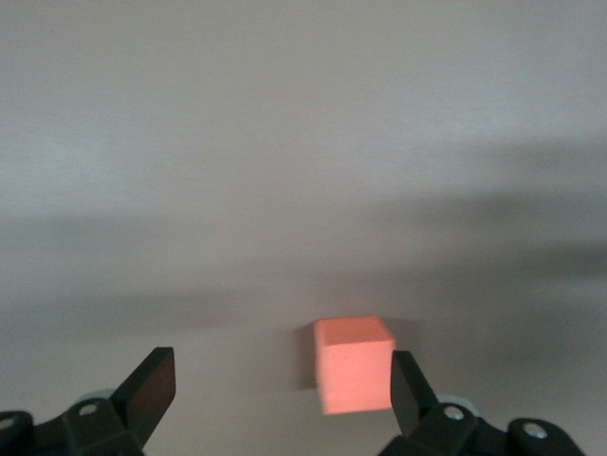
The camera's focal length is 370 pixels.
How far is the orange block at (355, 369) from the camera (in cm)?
32.2
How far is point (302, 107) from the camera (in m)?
0.333
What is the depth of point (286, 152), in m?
0.337
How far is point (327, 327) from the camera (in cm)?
34.3
